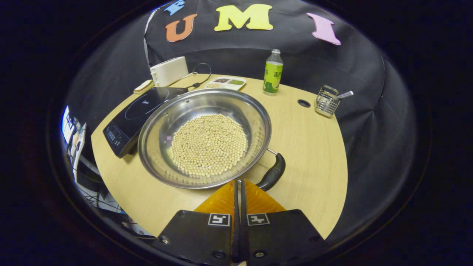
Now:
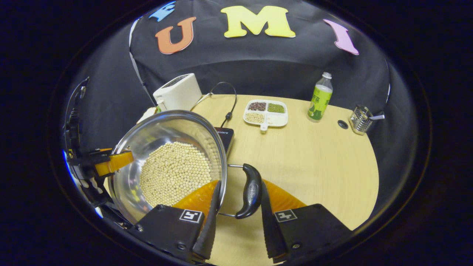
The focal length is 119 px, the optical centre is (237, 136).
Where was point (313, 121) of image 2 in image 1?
[268, 94]
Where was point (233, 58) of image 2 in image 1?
[218, 47]
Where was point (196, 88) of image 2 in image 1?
[184, 68]
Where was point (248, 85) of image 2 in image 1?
[228, 69]
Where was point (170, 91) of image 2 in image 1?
[160, 67]
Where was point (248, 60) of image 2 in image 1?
[229, 48]
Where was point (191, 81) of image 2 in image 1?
[180, 62]
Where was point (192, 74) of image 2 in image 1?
[182, 57]
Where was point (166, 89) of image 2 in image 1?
[159, 65]
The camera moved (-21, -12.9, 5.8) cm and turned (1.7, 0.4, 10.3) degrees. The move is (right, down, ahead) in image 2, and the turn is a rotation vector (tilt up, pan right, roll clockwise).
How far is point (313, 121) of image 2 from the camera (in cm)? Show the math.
Match in image 1: (268, 94)
Lens distortion: too large to triangulate
Depth ~ 38.3 cm
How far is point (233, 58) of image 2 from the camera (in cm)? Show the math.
Match in image 1: (218, 47)
Lens distortion: too large to triangulate
Depth ~ 48.8 cm
